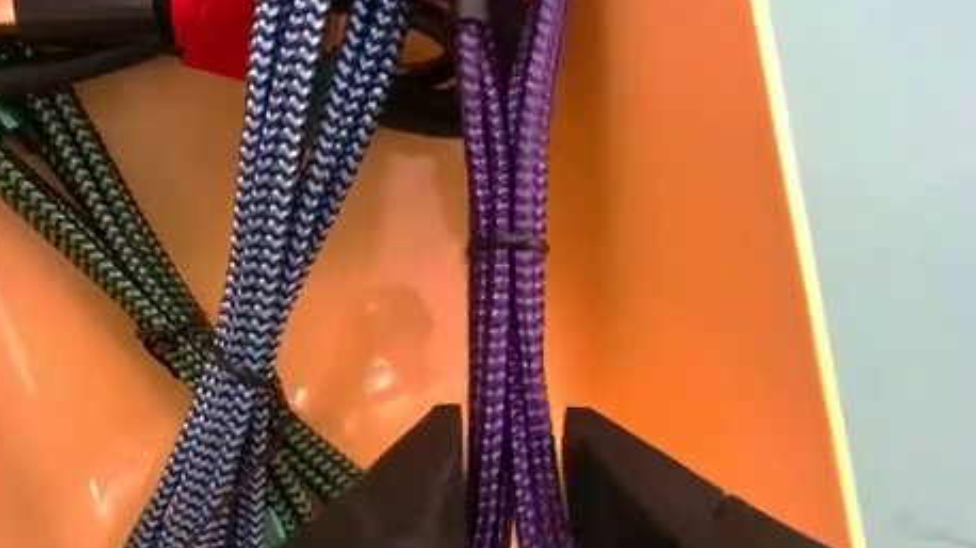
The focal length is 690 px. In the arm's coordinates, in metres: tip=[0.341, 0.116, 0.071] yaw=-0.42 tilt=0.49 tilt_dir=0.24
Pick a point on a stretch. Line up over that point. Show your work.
Stretch: pixel (510, 404)
Going straight down, the gripper lands at: (397, 379)
Gap right in the picture ≈ -0.006 m (measured parallel to the ground, though from here the point appears right of the landing spot)
Gap up in the picture ≈ 0.006 m (measured parallel to the ground, though from here the point appears below the landing spot)
Picture right, in the arm's axes = (cos(yaw), sin(yaw)) = (cos(-0.42), sin(-0.42)) = (0.913, -0.408)
Picture up, in the arm's axes = (-sin(yaw), cos(yaw)) = (0.408, 0.913)
Move = gap right · picture right + gap up · picture up = -0.006 · (0.913, -0.408) + 0.006 · (0.408, 0.913) = (-0.003, 0.008) m
Goal = tip + move = (0.341, 0.116) + (-0.003, 0.008) = (0.338, 0.124) m
Length of the move = √((-0.003)² + 0.008²) = 0.009 m
Lined up to begin with (within 0.02 m)? 0.009 < 0.02, so yes
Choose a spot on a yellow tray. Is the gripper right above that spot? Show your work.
Yellow tray: pixel (682, 178)
Going straight down, the gripper lands at: (397, 379)
Gap right in the picture ≈ 0.035 m
Gap up in the picture ≈ 0.042 m
Picture right, in the arm's axes = (cos(yaw), sin(yaw)) = (cos(-0.42), sin(-0.42)) = (0.913, -0.408)
Picture up, in the arm's axes = (-sin(yaw), cos(yaw)) = (0.408, 0.913)
Move = gap right · picture right + gap up · picture up = 0.035 · (0.913, -0.408) + 0.042 · (0.408, 0.913) = (0.049, 0.024) m
Goal = tip + move = (0.341, 0.116) + (0.049, 0.024) = (0.390, 0.140) m
Length of the move = √(0.049² + 0.024²) = 0.055 m
Lined up (within 0.02 m)? 0.055 ≥ 0.02, so no
